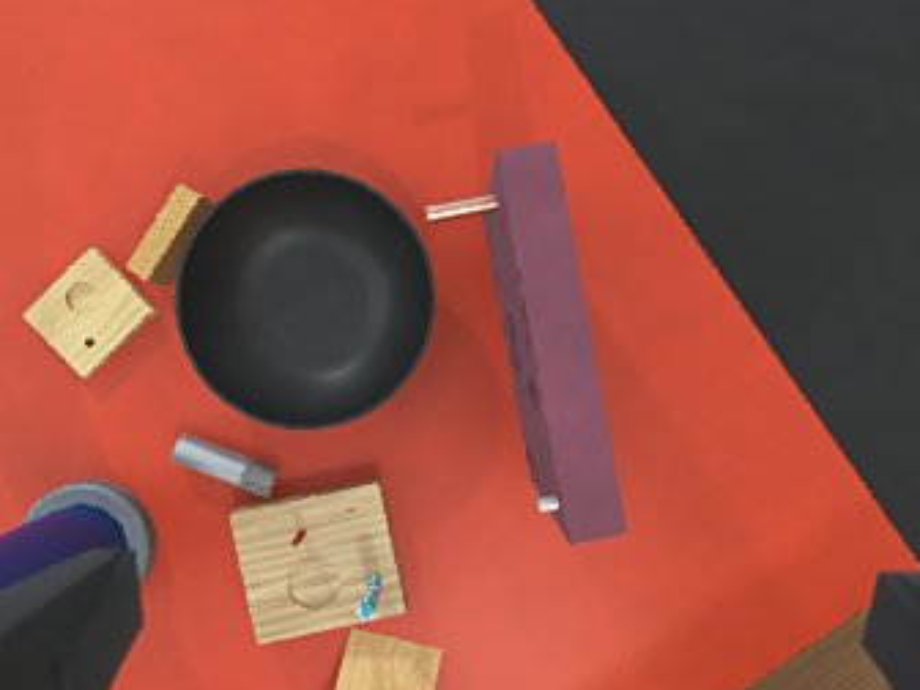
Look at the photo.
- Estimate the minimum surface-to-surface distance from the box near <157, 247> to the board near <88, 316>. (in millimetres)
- about 14 millimeters
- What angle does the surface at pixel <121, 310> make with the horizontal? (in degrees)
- about 0 degrees
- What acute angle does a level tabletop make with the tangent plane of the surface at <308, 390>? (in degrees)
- about 42 degrees
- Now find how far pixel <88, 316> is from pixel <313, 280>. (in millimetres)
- about 155 millimeters
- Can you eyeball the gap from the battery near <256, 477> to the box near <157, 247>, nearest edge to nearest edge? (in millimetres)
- about 102 millimeters
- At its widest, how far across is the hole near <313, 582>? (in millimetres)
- about 36 millimeters
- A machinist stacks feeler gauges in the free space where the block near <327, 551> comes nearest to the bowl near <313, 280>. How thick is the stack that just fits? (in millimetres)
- about 49 millimeters
